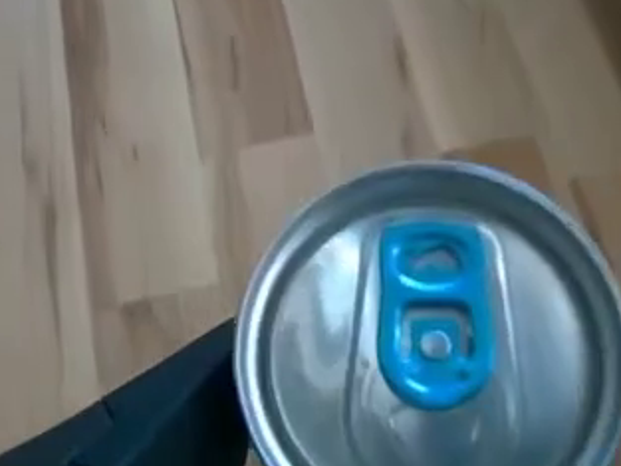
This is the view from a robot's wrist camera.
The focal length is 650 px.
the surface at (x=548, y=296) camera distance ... 8.4 centimeters.
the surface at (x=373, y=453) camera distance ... 7.9 centimeters.
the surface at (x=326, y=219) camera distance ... 8.8 centimeters.
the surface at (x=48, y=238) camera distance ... 23.9 centimeters.
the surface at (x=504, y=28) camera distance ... 26.1 centimeters.
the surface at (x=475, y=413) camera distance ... 7.9 centimeters.
